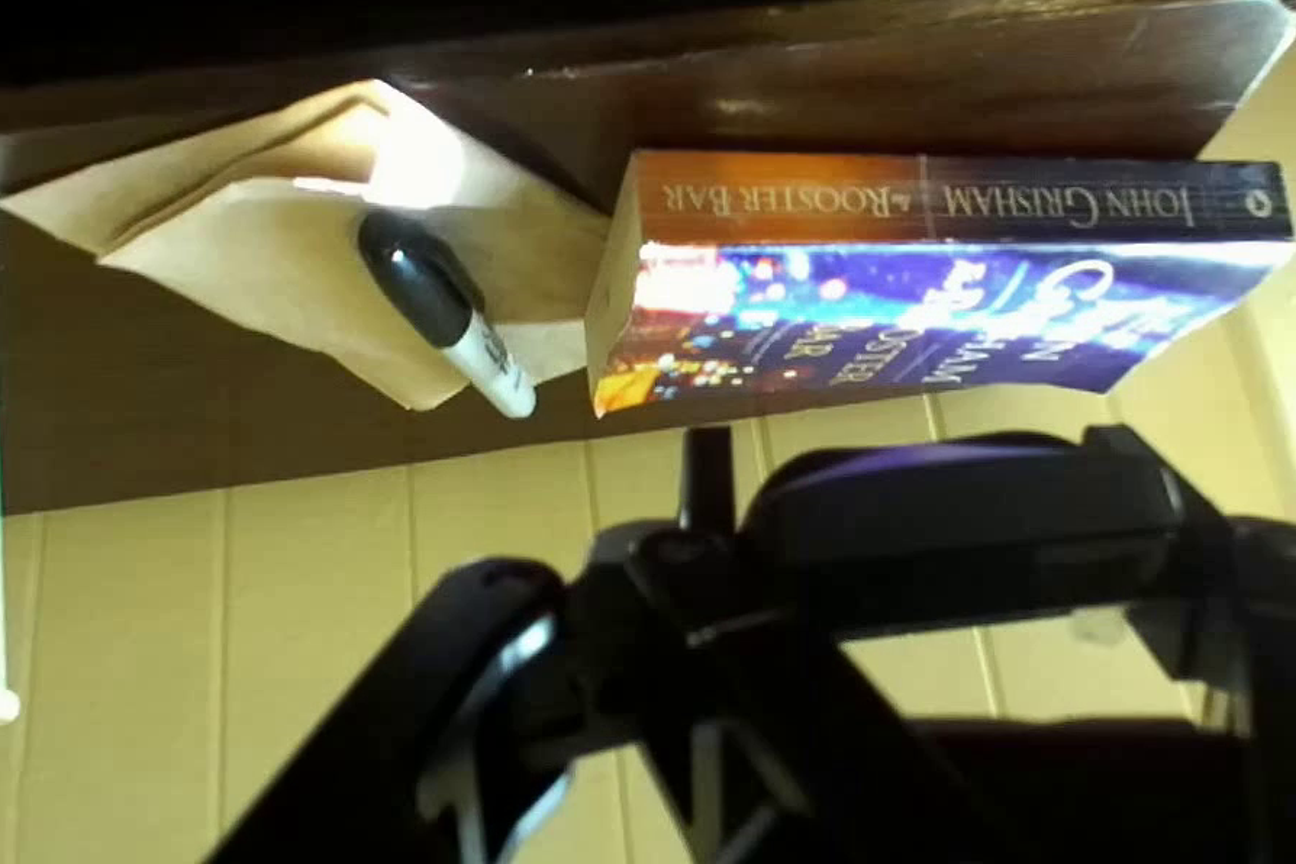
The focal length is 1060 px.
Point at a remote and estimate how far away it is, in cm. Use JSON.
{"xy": [977, 531], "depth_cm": 13.0}
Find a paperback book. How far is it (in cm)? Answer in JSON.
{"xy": [948, 315], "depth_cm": 31.1}
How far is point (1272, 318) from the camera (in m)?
0.546
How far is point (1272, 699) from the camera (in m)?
0.091
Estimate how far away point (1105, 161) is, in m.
0.300
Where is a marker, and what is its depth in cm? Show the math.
Location: (448, 306)
Opposite edges: (419, 335), (477, 291)
Size in pixels = sqrt((477 - 419)**2 + (335 - 291)**2) = 73 px
True size ~ 2.0 cm
Depth = focal length * true size / size in pixels = 1060 * 2.0 / 73 = 29.0 cm
